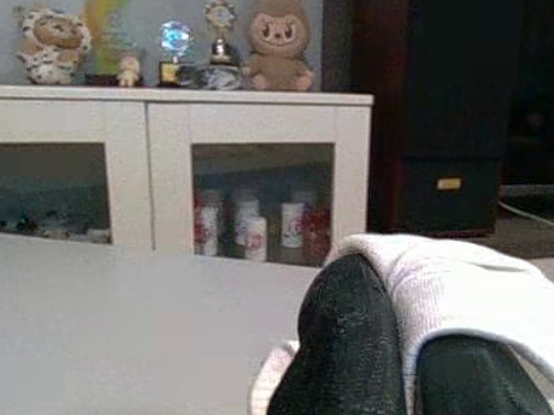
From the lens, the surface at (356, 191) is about 987 mm away.
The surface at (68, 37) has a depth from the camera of 1121 mm.
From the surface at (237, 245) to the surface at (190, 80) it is 290 mm.
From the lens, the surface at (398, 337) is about 71 mm away.
